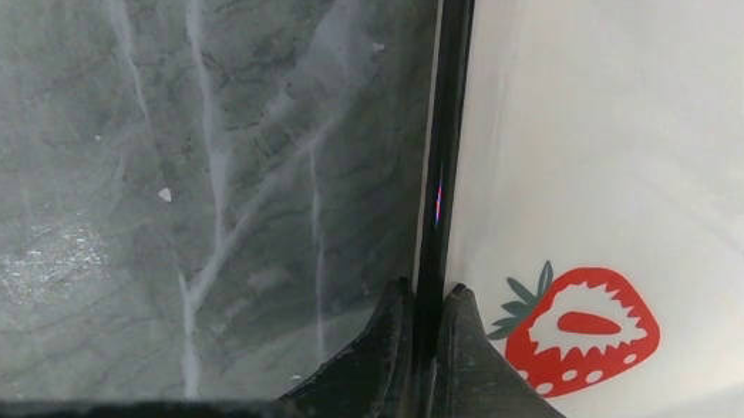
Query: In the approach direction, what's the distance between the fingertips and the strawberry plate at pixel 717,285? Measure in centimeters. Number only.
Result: 3.4
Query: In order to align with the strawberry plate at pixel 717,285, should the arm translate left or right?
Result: right
